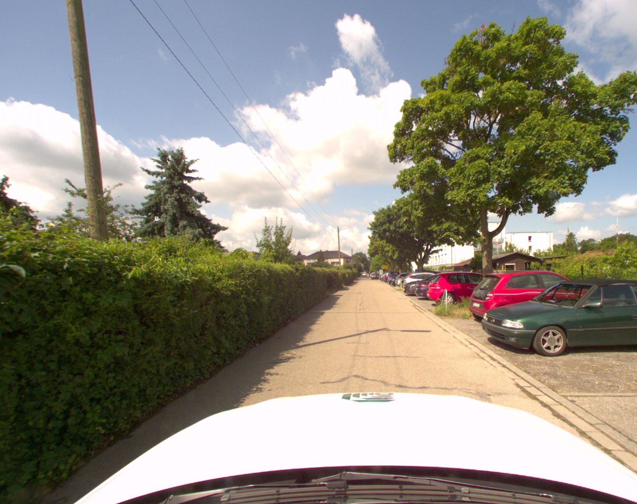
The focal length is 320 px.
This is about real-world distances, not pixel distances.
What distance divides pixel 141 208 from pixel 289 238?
21.2 metres

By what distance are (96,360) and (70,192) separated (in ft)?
50.0

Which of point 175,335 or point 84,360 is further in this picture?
point 175,335

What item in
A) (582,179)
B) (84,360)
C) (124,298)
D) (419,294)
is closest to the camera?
(84,360)

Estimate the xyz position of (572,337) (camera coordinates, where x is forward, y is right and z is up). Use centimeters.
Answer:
(504, 458, -152)

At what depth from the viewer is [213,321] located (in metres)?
5.05

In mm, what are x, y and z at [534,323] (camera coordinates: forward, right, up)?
(5162, 3923, -1262)

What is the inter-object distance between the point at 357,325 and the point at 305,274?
4525 millimetres

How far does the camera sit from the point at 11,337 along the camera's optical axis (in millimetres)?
2629

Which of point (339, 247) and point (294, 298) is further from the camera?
point (339, 247)

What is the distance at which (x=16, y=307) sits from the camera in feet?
8.48

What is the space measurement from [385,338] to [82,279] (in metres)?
5.61

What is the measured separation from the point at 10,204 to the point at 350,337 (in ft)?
106

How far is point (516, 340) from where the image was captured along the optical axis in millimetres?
5230

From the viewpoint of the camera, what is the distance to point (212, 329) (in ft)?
17.3

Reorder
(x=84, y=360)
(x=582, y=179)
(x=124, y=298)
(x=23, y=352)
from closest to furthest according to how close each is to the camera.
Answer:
(x=23, y=352) < (x=84, y=360) < (x=124, y=298) < (x=582, y=179)

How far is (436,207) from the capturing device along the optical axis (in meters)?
10.9

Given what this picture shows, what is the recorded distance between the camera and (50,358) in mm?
2919

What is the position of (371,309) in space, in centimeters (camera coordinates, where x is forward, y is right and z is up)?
(1255, 220, -232)

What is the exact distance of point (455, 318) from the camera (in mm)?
9733

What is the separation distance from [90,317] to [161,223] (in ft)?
95.4

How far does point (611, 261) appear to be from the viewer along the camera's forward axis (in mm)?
13576
